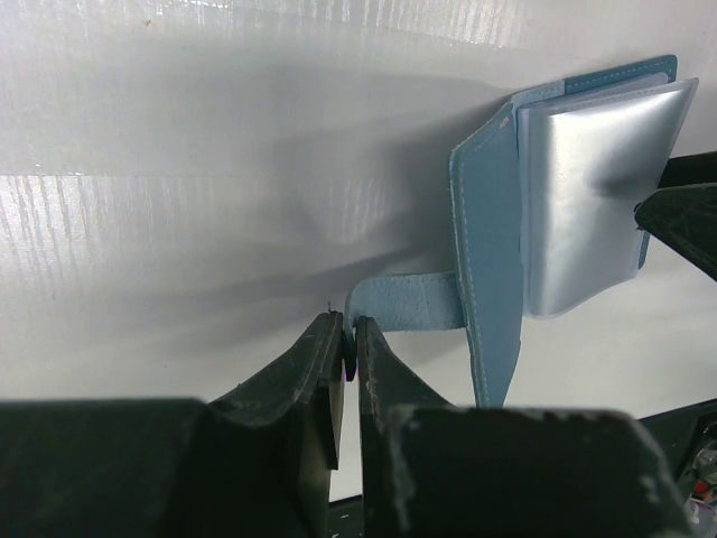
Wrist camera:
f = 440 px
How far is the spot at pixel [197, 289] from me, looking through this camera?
Approximately 0.152 m.

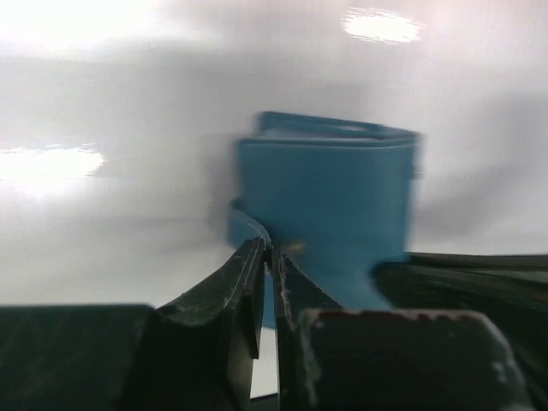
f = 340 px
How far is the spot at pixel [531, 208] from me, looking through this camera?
Approximately 0.245 m.

